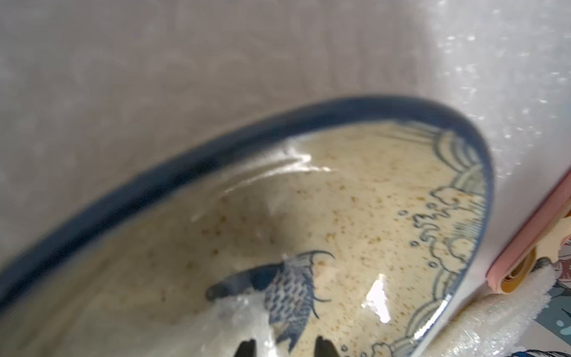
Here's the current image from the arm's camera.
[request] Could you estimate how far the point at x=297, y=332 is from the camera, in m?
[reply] about 0.113 metres
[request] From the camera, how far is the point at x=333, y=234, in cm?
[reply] about 10.4 centimetres
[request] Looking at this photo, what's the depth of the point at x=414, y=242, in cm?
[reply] about 11.5 centimetres
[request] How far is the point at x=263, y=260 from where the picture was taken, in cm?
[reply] about 9.3 centimetres
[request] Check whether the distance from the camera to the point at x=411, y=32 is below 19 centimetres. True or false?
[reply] true
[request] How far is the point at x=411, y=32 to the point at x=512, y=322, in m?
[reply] about 0.411 metres
